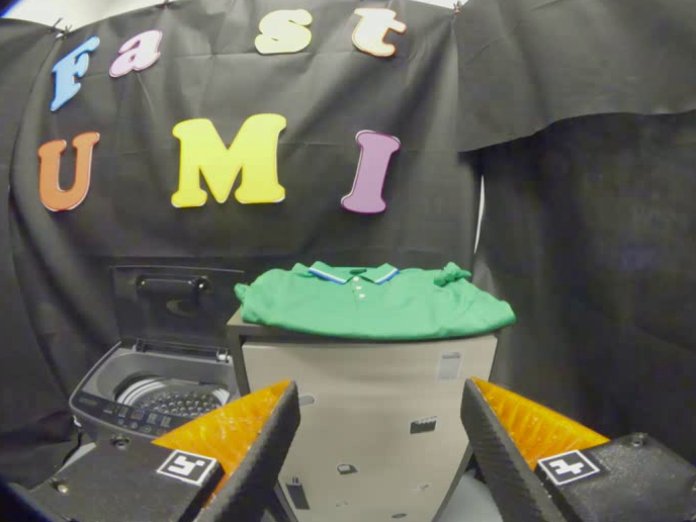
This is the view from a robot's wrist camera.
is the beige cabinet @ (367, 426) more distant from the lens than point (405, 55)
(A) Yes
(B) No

B

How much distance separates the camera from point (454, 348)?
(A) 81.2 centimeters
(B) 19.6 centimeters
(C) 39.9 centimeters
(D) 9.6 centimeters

C

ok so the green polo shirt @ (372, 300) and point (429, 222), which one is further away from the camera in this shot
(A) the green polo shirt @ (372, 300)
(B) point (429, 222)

B

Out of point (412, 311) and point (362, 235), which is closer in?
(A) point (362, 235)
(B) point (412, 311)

B

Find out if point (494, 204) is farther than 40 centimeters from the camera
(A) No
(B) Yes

B

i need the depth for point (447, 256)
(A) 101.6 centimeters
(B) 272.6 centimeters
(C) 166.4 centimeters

A

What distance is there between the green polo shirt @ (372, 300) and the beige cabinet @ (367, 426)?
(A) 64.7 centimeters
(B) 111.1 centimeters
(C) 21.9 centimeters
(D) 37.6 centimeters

C

